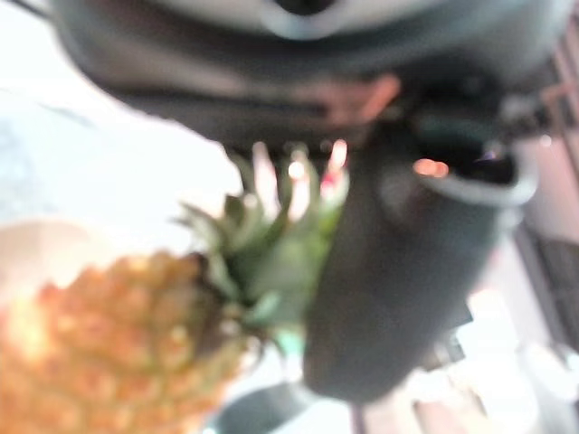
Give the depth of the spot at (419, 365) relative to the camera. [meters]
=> Maybe 0.073m.
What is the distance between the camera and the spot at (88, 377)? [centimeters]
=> It's about 9.1cm away.
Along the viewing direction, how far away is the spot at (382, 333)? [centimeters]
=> About 7.0cm.
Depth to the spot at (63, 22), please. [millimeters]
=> The spot at (63, 22) sits about 38mm away.
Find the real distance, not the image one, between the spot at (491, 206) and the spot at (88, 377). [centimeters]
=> I'd say 12.7cm.
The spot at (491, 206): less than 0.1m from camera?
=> yes
